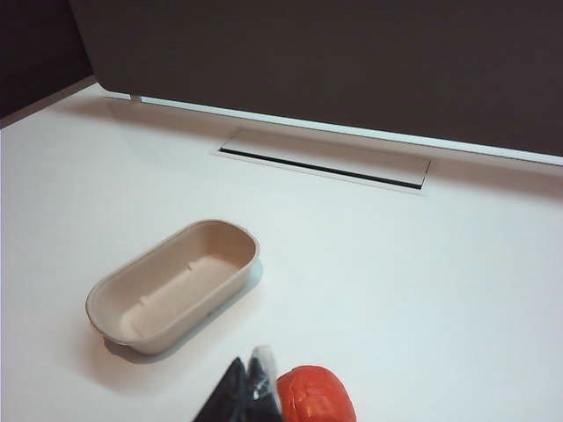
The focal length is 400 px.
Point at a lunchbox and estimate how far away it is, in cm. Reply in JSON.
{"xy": [171, 285], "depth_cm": 48.8}
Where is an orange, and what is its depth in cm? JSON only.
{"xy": [317, 396], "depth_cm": 29.5}
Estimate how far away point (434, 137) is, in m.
0.690
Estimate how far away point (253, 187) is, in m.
0.649
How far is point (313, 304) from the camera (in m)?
0.455
